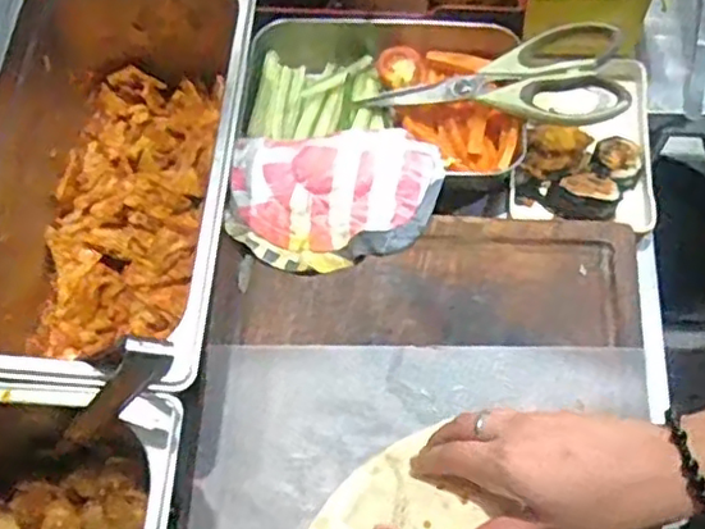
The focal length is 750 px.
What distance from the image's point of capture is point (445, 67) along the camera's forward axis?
651 mm

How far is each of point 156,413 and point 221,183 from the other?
0.149 m

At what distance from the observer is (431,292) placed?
0.534 m

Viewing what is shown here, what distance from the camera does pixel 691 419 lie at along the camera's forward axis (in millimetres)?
369

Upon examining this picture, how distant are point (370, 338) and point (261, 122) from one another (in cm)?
22.1

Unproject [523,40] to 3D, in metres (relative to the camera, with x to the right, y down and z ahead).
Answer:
(0.143, -0.186, 0.624)

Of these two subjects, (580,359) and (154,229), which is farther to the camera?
(154,229)

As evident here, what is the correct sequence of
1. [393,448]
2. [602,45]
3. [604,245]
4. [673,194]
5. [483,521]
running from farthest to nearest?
[673,194], [602,45], [604,245], [393,448], [483,521]

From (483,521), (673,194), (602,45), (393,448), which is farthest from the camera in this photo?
(673,194)

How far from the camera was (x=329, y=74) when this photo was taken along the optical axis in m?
0.638

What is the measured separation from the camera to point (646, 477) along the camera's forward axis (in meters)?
0.364

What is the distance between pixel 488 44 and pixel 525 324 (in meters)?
0.255

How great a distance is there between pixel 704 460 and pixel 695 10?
0.470 metres

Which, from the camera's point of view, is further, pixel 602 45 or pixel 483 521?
pixel 602 45

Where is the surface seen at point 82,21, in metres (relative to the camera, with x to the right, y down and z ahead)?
(-0.209, -0.189, 0.578)

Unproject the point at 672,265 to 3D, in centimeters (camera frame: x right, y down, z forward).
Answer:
(52.8, 0.2, 124.0)

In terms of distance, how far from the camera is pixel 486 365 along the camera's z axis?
0.514m

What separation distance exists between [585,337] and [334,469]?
0.630 ft

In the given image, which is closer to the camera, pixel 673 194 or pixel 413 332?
pixel 413 332

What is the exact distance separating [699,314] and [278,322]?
91.9 cm

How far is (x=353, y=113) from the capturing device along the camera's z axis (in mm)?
630

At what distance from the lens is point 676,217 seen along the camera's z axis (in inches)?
49.40

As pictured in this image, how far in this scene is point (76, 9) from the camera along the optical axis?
57.0cm
